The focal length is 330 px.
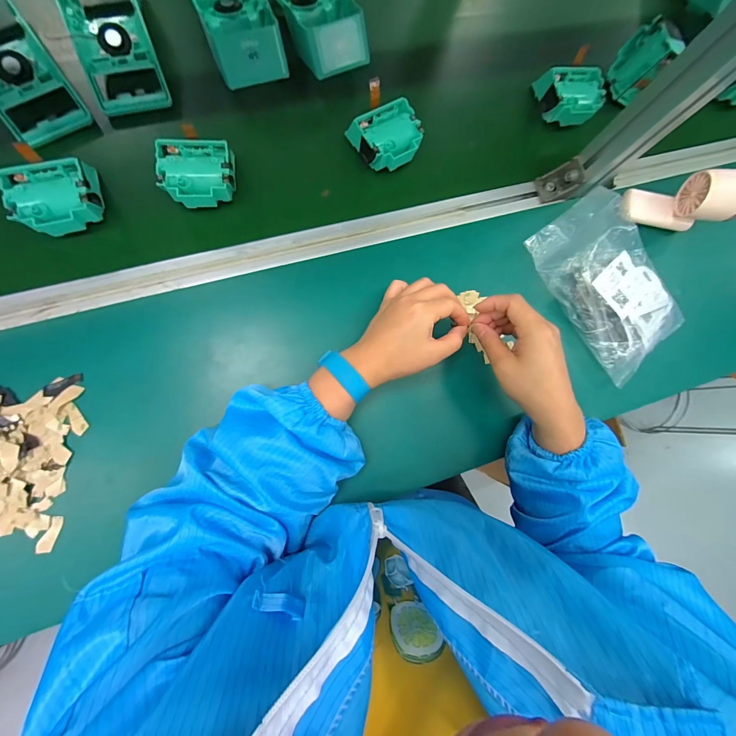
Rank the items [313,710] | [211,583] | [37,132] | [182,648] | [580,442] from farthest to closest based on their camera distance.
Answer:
1. [37,132]
2. [580,442]
3. [211,583]
4. [182,648]
5. [313,710]

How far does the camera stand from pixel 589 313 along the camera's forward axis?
42.3 centimetres

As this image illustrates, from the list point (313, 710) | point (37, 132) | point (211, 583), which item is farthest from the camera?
point (37, 132)

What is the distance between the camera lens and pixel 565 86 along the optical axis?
440mm

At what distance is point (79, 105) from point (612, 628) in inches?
26.92

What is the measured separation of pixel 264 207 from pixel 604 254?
42.5 cm

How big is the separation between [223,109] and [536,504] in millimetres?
588

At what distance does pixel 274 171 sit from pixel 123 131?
18.5cm

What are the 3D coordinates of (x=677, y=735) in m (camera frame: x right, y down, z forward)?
(0.145, 0.172, 0.154)

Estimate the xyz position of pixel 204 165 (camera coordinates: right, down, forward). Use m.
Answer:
(-0.180, -0.222, 0.362)

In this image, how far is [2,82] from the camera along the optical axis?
0.367m

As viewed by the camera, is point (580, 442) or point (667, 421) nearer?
point (580, 442)

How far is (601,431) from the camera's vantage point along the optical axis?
1.141 ft

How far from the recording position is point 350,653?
0.173 metres

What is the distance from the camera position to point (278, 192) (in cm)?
40.6

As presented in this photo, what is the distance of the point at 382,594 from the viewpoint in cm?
24.8

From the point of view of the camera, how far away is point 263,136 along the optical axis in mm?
404

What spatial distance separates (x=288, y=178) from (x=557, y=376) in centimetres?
37.8

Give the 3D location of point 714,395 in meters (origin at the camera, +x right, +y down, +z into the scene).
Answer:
(1.055, 0.084, 1.002)

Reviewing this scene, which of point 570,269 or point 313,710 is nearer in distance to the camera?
point 313,710

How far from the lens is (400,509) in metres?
0.289

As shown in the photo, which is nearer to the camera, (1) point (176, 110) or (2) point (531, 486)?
(2) point (531, 486)

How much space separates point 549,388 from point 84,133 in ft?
1.923
